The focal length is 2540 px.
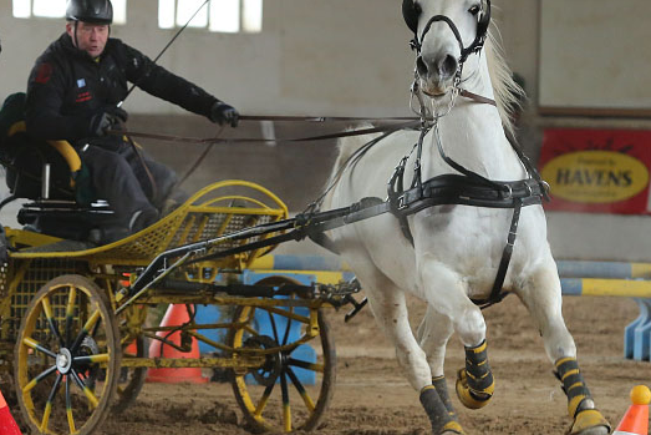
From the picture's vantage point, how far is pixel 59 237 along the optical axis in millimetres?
11689

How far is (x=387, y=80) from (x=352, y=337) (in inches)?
520

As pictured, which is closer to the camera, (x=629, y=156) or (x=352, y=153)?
(x=352, y=153)

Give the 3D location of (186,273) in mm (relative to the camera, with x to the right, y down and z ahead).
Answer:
(-613, 246, 11168)

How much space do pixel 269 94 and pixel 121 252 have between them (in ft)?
73.1

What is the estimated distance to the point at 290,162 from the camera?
107 feet

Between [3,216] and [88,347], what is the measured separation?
1819 cm

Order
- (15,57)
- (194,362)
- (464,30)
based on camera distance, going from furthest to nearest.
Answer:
(15,57) → (194,362) → (464,30)

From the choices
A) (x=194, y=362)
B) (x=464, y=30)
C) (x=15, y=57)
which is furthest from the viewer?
(x=15, y=57)

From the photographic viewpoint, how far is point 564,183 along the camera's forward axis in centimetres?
3514

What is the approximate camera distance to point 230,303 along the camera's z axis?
35.9 ft

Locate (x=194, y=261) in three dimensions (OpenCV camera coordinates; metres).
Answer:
(-0.55, 0.18, 10.67)

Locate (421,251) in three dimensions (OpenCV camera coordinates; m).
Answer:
(0.37, 0.13, 9.77)

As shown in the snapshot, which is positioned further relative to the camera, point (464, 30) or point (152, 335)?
point (152, 335)

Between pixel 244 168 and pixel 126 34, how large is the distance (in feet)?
8.74

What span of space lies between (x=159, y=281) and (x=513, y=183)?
6.25 ft

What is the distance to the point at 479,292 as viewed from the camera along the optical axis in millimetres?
9706

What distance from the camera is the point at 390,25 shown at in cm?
3447

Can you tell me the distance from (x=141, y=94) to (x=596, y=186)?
707cm

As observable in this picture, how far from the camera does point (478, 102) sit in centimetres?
952

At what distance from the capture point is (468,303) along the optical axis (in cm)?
946

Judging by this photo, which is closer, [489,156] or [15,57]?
[489,156]

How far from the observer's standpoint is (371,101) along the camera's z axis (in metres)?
34.2
